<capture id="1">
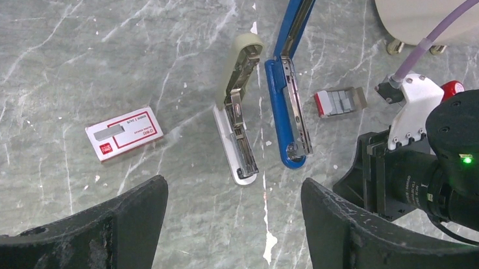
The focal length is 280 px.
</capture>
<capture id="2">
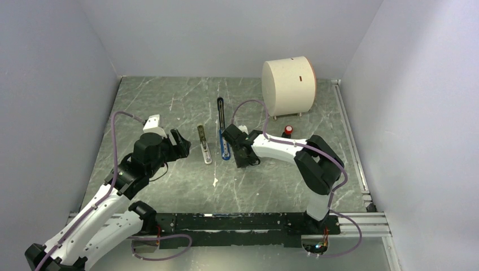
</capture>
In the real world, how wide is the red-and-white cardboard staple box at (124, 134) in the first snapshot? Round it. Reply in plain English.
4 centimeters wide.
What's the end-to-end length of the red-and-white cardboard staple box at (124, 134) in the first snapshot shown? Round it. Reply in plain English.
It's 7 centimeters long.
